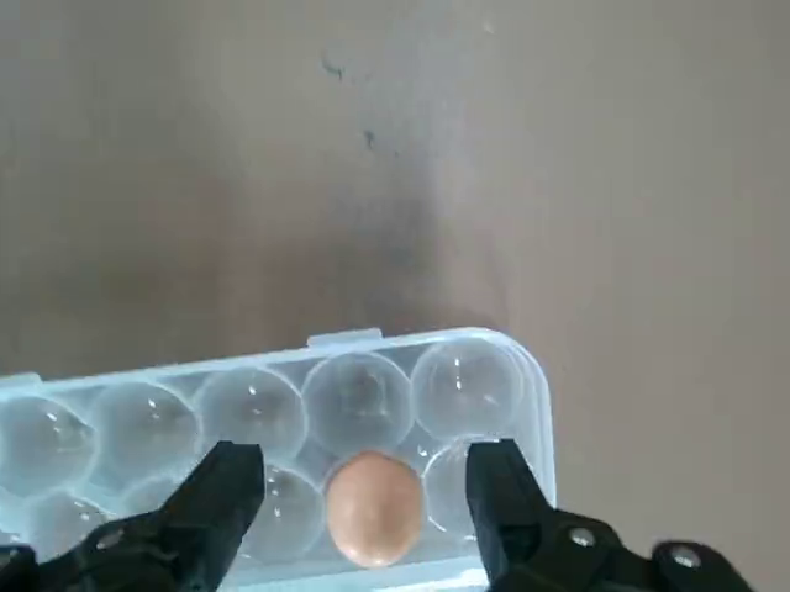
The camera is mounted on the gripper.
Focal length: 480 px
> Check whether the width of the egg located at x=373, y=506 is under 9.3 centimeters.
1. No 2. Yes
2
